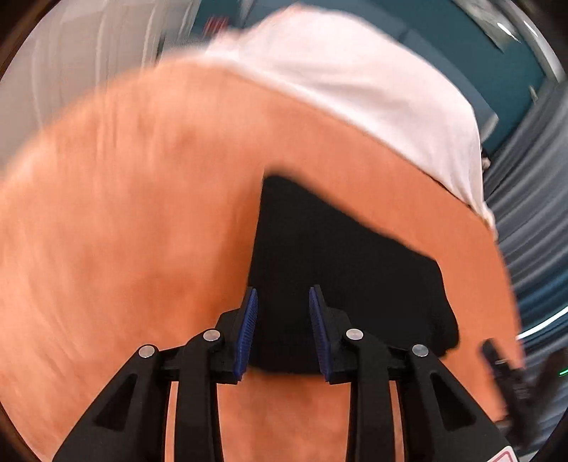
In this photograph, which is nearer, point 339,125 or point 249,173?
point 249,173

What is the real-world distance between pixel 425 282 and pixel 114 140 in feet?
1.666

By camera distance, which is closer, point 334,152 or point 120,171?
point 120,171

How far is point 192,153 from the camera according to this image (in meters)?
0.278

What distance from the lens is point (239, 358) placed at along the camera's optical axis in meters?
0.070

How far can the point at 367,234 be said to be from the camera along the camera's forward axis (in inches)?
10.12

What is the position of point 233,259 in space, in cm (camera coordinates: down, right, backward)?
(2.1, -5.4, -22.2)

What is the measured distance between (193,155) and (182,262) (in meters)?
0.168

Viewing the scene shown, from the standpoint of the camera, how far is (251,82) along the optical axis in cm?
52.3

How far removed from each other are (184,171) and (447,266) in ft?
1.757

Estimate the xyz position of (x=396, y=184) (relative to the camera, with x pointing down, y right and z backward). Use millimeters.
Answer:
(-136, 275, -479)

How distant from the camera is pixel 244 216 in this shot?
25.6cm

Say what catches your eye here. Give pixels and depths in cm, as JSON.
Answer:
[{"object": "orange blanket", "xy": [124, 213], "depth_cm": 19.3}, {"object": "folded black pants", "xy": [341, 270], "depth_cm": 21.7}]

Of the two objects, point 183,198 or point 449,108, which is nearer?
point 183,198

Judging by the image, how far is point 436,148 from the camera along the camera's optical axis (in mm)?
597

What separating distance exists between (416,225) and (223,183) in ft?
1.309

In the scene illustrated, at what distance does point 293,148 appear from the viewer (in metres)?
0.379

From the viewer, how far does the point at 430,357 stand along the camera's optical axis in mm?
58
